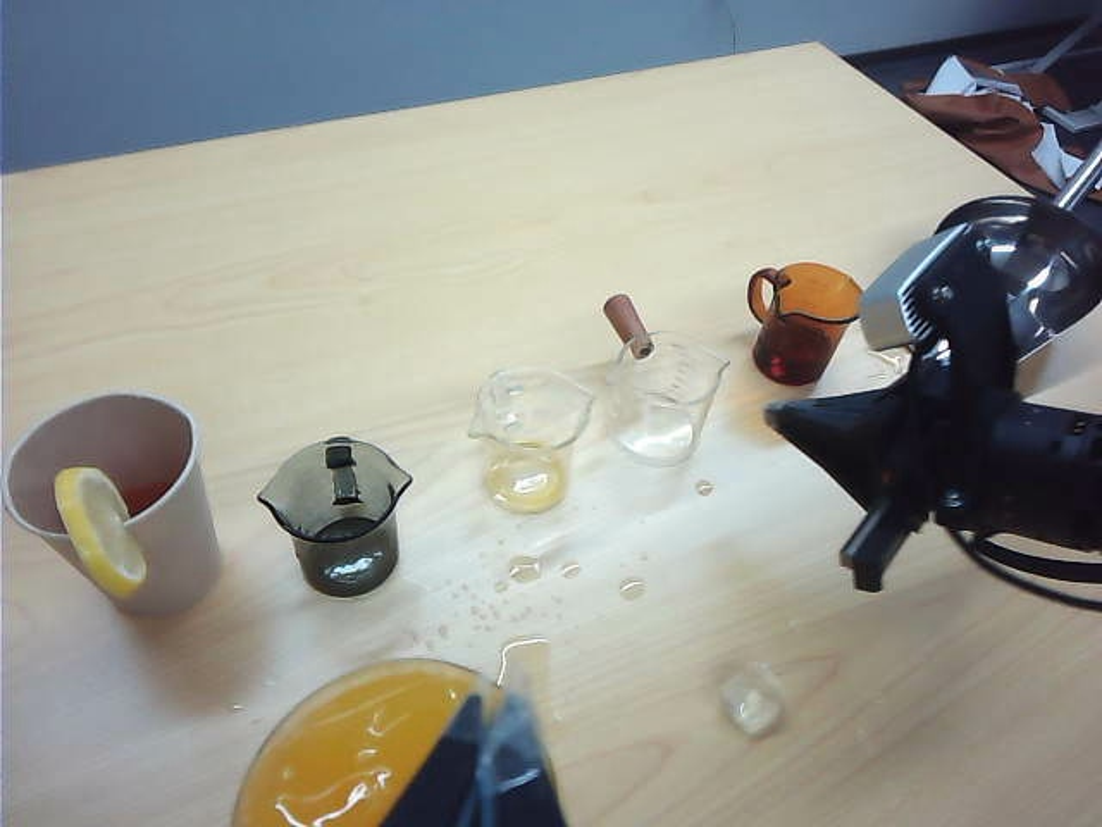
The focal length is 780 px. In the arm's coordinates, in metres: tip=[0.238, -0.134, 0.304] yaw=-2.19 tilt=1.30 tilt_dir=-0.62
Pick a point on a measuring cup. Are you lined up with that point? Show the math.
Measuring cup: pixel (529, 421)
Going straight down, the gripper lands: below the image
Offset right in the image ≈ -0.008 m
Offset up in the image ≈ 0.304 m
Image right, in the arm's axes = (cos(yaw), sin(yaw)) = (cos(-2.19), sin(-2.19)) = (-0.580, -0.814)
Image up, in the arm's axes = (-sin(yaw), cos(yaw)) = (0.814, -0.580)
Move = offset right × image right + offset up × image up = -0.008 × (-0.580, -0.814) + 0.304 × (0.814, -0.580) = (0.252, -0.170) m
New position = tip + move = (0.238, -0.134) + (0.252, -0.170) = (0.490, -0.304) m
Distance to move = √(0.252² + (-0.170)²) = 0.304 m
Lined up (within 0.02 m)? 0.304 ≥ 0.02, so no
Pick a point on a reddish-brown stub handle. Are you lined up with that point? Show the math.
Reddish-brown stub handle: pixel (622, 314)
Going straight down, the gripper lands: below the image
Offset right in the image ≈ 0.048 m
Offset up in the image ≈ 0.360 m
Image right, in the arm's axes = (cos(yaw), sin(yaw)) = (cos(-2.19), sin(-2.19)) = (-0.580, -0.814)
Image up, in the arm's axes = (-sin(yaw), cos(yaw)) = (0.814, -0.580)
Move = offset right × image right + offset up × image up = 0.048 × (-0.580, -0.814) + 0.360 × (0.814, -0.580) = (0.265, -0.248) m
New position = tip + move = (0.238, -0.134) + (0.265, -0.248) = (0.503, -0.382) m
Distance to move = √(0.265² + (-0.248)²) = 0.363 m
Lined up (within 0.02 m)? 0.363 ≥ 0.02, so no
